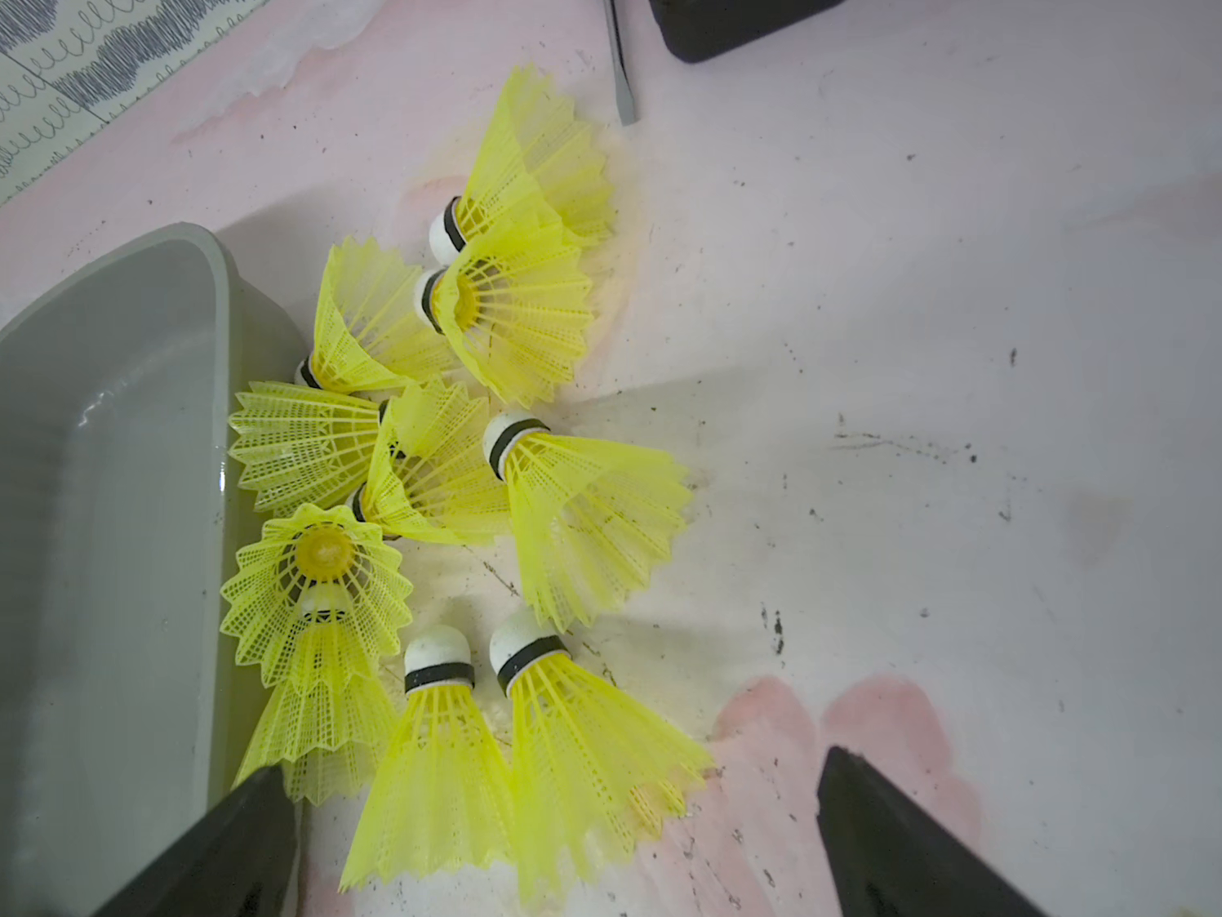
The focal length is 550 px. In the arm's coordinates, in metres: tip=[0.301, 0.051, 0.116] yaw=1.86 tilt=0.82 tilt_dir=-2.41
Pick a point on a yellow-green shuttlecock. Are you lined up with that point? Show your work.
Yellow-green shuttlecock: pixel (306, 434)
Spot straight below the gripper: (672, 723)
Error right in the picture ≈ -0.137 m
Error up in the picture ≈ 0.097 m
Picture right, in the arm's axes = (cos(yaw), sin(yaw)) = (cos(1.86), sin(1.86)) = (-0.285, 0.958)
Picture up, in the arm's axes = (-sin(yaw), cos(yaw)) = (-0.958, -0.285)
Move = error right · picture right + error up · picture up = -0.137 · (-0.285, 0.958) + 0.097 · (-0.958, -0.285) = (-0.054, -0.159) m
Goal = tip + move = (0.301, 0.051) + (-0.054, -0.159) = (0.247, -0.108) m
Length of the move = √((-0.054)² + (-0.159)²) = 0.168 m
Lined up (within 0.02 m)? 0.168 ≥ 0.02, so no
